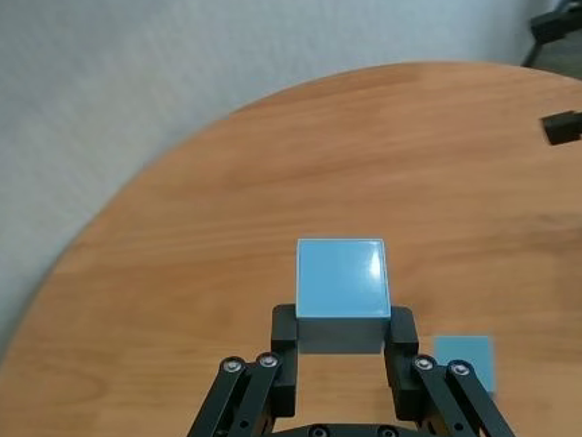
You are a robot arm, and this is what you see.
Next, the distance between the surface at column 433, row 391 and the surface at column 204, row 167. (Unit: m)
Approximately 0.425 m
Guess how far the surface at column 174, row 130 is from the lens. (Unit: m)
Approximately 0.583 m
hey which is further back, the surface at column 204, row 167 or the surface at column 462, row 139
The surface at column 204, row 167
